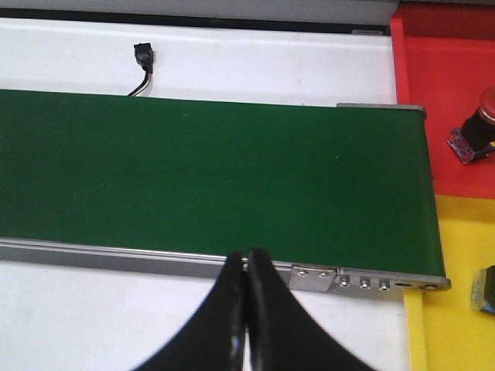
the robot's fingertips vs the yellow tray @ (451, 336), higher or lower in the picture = higher
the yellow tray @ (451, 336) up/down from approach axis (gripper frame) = 6 inches down
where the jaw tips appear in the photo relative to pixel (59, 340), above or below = above
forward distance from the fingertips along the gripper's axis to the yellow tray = 6 inches
